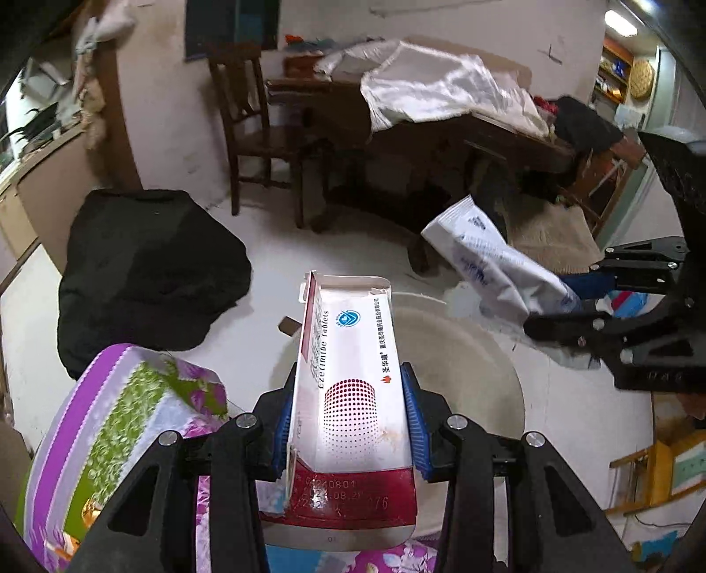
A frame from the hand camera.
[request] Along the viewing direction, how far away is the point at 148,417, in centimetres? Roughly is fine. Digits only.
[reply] 23
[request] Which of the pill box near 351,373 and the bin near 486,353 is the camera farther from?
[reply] bin
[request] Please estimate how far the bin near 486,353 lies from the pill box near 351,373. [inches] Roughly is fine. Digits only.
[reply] 8
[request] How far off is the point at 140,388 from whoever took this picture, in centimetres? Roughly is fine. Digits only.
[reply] 24
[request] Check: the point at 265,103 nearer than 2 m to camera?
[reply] Yes.
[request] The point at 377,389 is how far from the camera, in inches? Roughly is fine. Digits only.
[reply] 4
